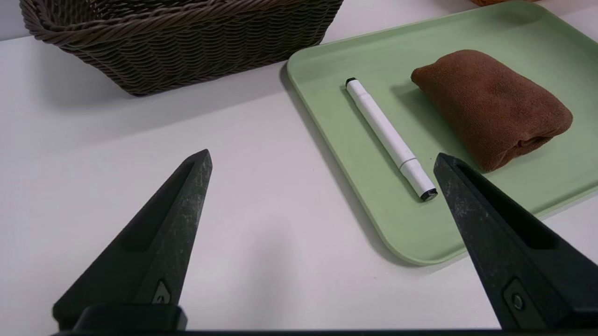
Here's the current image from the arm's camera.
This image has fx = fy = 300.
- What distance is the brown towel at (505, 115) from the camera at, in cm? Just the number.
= 25
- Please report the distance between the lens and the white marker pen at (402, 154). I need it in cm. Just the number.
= 27
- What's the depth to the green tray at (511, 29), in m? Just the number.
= 0.40
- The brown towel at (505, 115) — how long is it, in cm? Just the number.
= 12
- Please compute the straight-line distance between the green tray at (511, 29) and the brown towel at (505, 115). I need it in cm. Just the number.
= 24
